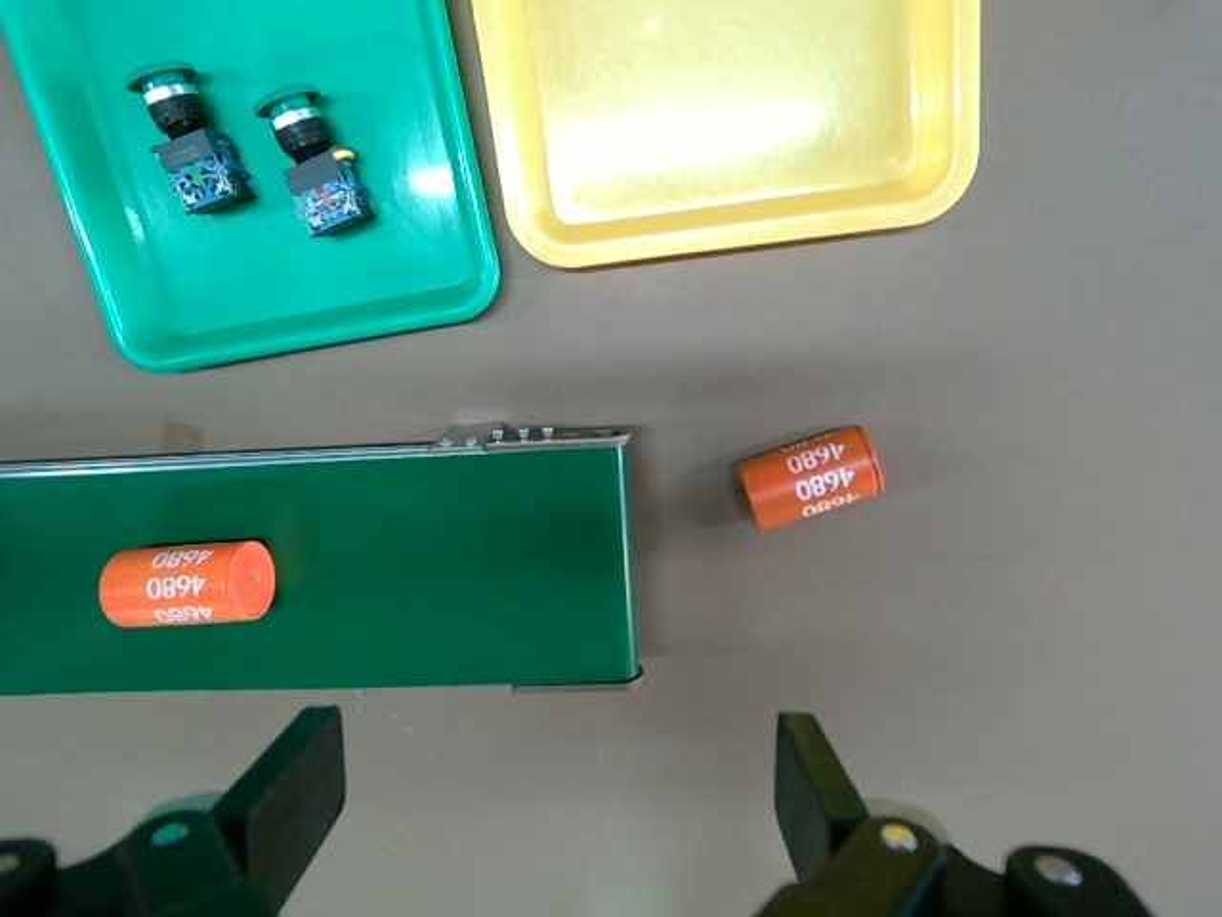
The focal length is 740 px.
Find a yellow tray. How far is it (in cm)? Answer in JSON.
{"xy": [663, 125], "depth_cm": 42.9}
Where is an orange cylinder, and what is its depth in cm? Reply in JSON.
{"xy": [222, 581], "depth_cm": 41.1}
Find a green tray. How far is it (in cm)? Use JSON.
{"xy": [235, 285], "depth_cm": 47.1}
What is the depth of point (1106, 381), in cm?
45.5
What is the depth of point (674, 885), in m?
0.579
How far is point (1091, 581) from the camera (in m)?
0.491
